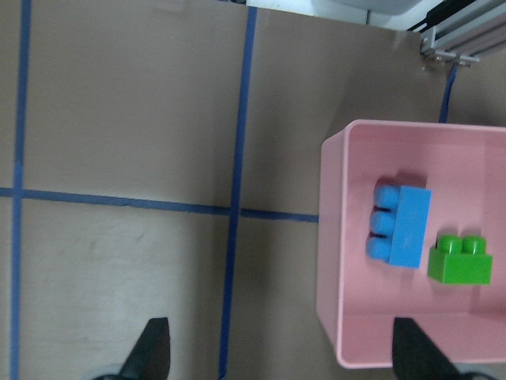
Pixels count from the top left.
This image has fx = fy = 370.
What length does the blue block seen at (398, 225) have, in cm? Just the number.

9.6

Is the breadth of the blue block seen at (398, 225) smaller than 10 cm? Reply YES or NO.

YES

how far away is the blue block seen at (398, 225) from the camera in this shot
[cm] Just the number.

43.5

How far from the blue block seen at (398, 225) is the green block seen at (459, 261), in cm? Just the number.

9.4

